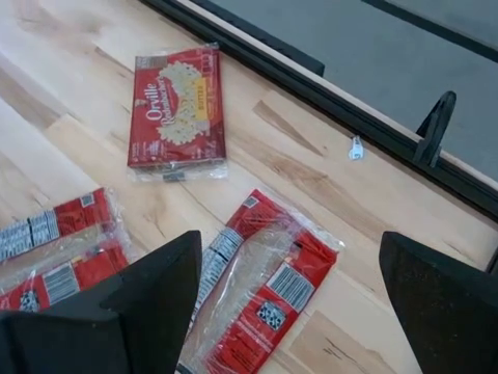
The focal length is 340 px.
I'm the arm. In my wrist camera, how far is the barcode near <288, 284> above or below where I'm pointing?
Options: 0.131 m down | 0.131 m up
Answer:
0.131 m down
How much more forward travel do the fingers need to be level with the barcode near <288, 284>?
Options: 0.023 m | 0.160 m | 0.044 m | 0.084 m
Answer:
0.160 m
